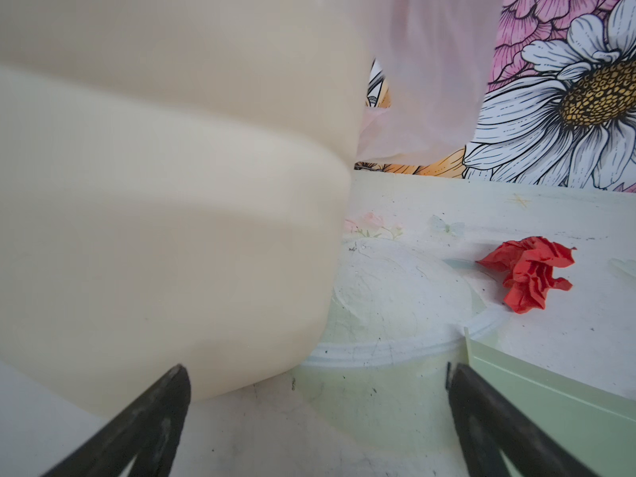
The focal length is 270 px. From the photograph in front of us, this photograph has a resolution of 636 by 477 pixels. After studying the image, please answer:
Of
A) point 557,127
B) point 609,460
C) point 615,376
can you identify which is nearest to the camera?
point 609,460

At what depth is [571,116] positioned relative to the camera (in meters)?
0.38

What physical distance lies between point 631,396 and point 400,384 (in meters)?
0.17

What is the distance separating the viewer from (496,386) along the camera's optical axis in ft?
0.66

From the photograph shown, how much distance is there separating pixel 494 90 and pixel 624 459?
0.38 m

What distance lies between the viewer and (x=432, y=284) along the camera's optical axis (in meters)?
0.27

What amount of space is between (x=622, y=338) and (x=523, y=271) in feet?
0.35

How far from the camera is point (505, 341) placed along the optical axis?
9.00 inches

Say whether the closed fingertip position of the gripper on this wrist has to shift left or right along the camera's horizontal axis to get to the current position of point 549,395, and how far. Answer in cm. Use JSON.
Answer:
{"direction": "right", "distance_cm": 17.0}

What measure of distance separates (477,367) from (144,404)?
0.23 metres

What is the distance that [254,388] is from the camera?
19.6 centimetres

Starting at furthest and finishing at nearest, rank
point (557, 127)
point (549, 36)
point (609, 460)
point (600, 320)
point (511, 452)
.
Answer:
point (557, 127) > point (549, 36) > point (600, 320) > point (609, 460) > point (511, 452)

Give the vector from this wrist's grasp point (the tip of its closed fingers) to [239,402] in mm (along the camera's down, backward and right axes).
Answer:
(58, -93, -54)

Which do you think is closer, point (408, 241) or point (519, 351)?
point (519, 351)

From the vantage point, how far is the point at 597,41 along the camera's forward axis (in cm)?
32.3

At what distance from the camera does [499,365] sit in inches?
8.42

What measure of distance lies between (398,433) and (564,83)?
1.501 ft

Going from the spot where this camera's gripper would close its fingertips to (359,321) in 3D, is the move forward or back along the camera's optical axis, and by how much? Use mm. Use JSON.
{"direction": "forward", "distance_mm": 142}

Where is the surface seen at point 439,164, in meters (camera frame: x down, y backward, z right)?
(-0.115, -0.438, 0.201)

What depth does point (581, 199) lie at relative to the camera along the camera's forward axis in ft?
1.30

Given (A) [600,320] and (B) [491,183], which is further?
(B) [491,183]

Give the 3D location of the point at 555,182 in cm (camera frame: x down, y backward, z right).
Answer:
(-8.8, -44.0, 39.6)

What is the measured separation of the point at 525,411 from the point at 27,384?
34.9cm

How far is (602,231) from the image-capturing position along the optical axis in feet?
1.13

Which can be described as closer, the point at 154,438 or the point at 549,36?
the point at 154,438

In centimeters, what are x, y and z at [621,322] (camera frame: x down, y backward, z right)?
(7.2, -24.6, 28.0)

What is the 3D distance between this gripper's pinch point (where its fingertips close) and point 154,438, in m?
0.05
